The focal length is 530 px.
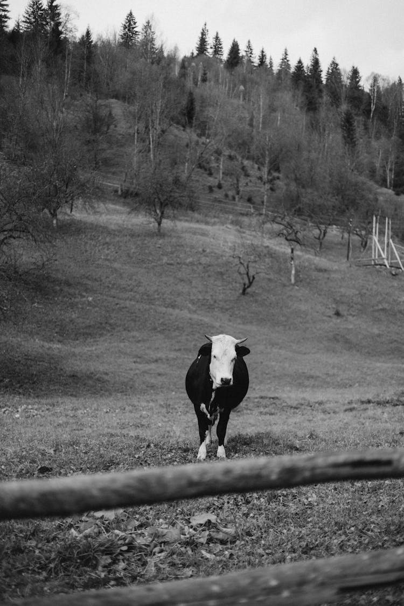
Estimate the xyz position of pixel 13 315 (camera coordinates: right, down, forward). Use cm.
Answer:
(-1170, 77, 3275)

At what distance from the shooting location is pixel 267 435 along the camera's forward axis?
1242cm

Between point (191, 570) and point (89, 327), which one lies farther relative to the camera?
point (89, 327)

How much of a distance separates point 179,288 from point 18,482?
1684 inches

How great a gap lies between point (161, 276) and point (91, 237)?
9.36 m

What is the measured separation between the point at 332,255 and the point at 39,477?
206 feet

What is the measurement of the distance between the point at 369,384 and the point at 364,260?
3807cm

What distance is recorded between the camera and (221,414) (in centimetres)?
1145

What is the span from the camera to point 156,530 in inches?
229

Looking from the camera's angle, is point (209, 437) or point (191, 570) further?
point (209, 437)

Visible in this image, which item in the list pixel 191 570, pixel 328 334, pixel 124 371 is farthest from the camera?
pixel 328 334

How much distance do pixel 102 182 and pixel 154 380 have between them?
5018 cm

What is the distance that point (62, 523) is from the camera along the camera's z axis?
5.79 m

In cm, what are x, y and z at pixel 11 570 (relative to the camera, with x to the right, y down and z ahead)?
(-163, 228, 452)

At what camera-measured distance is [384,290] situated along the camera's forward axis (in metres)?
54.7

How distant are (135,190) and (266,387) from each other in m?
43.8

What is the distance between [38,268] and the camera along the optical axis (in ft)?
128

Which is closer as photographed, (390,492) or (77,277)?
(390,492)

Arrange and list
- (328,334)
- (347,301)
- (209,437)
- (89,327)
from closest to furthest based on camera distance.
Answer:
(209,437)
(89,327)
(328,334)
(347,301)

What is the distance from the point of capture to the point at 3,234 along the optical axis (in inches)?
1430

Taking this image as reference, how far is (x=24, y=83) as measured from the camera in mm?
71500

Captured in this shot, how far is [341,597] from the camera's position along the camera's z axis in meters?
2.92

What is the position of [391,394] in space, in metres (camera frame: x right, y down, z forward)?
(8.70, 4.17, 24.23)
